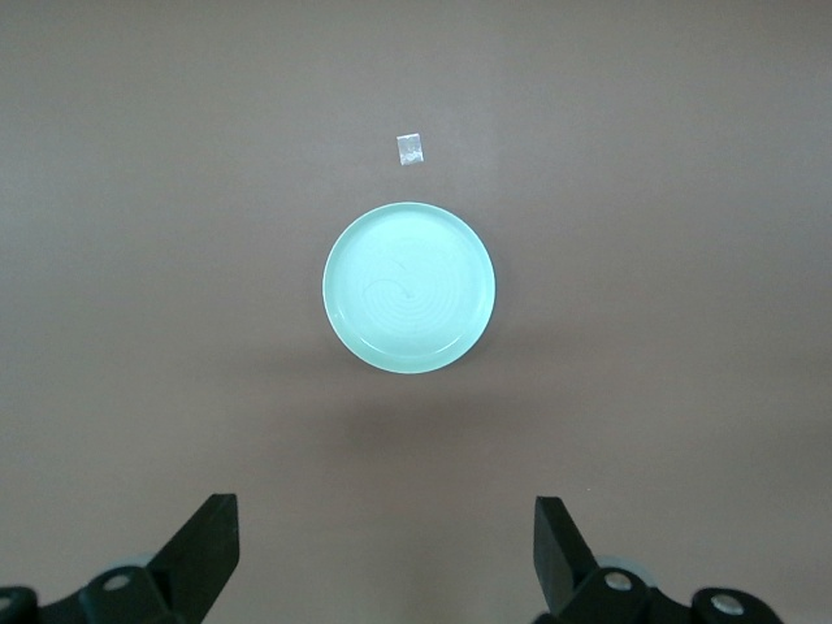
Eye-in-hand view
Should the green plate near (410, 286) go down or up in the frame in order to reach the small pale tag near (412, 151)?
up
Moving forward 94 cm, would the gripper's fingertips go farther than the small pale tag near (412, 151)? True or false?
true
